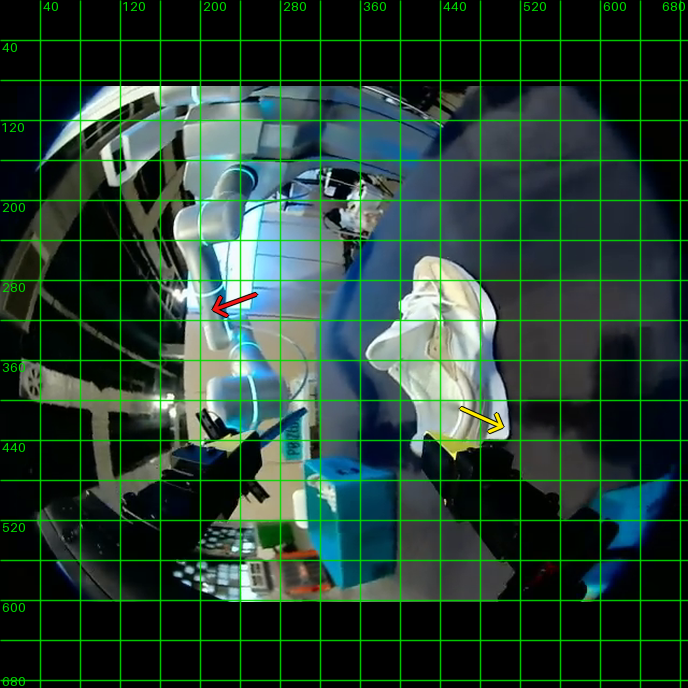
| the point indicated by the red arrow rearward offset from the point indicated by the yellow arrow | 37.8 centimeters. |
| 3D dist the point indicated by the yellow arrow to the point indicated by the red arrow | 70.8 centimeters. |
